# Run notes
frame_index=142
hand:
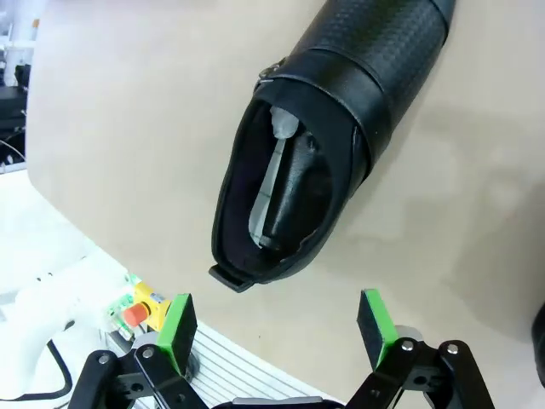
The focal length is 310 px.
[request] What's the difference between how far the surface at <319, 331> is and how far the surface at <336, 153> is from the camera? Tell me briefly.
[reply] My estimate is 14.0 centimeters.
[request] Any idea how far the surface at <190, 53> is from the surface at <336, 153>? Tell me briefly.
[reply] It comes to 20.8 centimeters.
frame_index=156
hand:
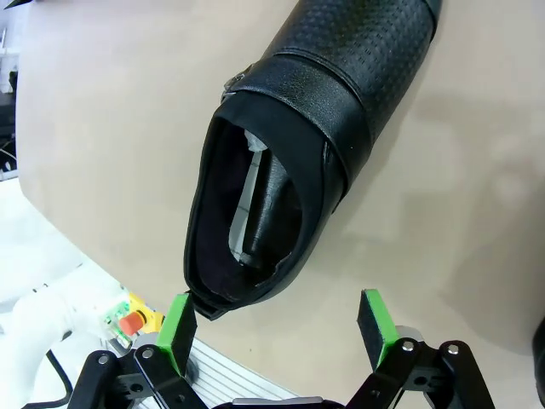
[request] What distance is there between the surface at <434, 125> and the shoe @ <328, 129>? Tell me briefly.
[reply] Approximately 9.7 centimeters.
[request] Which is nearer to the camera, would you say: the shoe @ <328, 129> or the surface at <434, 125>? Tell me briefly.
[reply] the shoe @ <328, 129>
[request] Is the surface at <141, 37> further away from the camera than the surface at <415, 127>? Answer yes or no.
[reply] yes
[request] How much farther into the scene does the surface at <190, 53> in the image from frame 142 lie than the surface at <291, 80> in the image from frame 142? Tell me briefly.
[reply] The gap is 13.0 centimeters.
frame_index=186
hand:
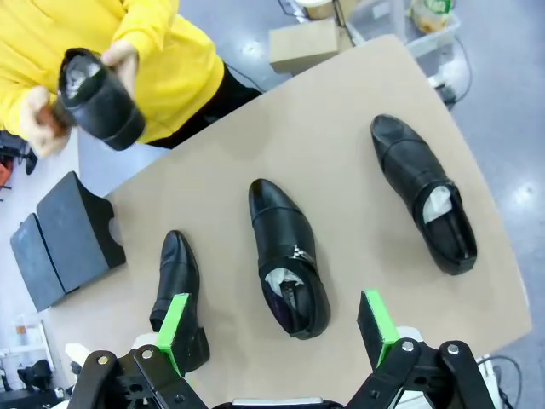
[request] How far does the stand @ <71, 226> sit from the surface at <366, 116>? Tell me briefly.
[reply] Just about 67.6 centimeters.
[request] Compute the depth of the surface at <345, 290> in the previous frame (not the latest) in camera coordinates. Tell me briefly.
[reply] Roughly 22.8 centimeters.
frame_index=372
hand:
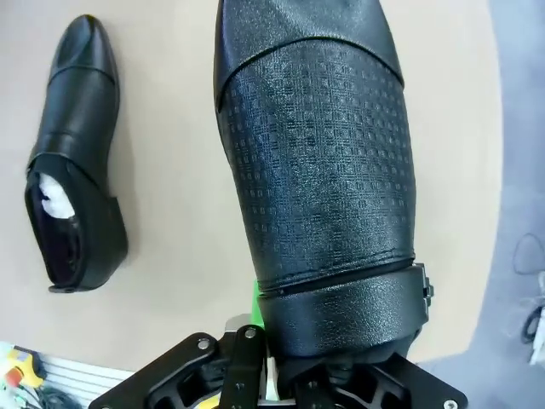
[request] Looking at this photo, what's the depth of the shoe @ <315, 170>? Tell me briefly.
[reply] Its depth is about 8.5 centimeters.
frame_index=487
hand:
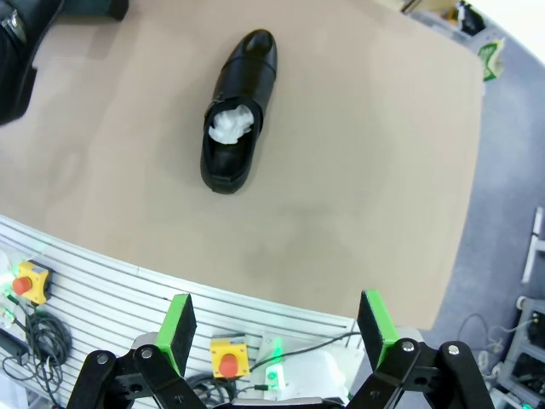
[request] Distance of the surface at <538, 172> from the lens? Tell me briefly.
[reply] The depth is 155.4 centimeters.
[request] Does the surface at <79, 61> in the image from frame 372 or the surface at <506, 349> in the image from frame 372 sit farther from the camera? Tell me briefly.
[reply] It would be the surface at <506, 349> in the image from frame 372.
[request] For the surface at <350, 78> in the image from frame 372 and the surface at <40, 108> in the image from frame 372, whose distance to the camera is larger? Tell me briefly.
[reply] The surface at <40, 108> in the image from frame 372, by depth.
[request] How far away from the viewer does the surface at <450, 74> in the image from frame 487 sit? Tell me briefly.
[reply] The surface at <450, 74> in the image from frame 487 sits about 50.9 centimeters away.
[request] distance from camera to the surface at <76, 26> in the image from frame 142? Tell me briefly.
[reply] Looks like 33.5 centimeters.
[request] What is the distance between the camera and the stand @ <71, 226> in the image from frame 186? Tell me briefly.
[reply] That's 62.2 centimeters.
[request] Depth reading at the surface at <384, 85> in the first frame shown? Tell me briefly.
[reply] 13.3 centimeters, roughly.
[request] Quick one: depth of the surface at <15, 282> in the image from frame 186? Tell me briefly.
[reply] Its depth is about 245.8 centimeters.
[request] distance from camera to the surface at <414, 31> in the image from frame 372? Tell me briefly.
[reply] Estimated at 26.0 centimeters.
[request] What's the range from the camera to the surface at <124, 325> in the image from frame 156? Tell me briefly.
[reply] About 48.2 centimeters from the camera.
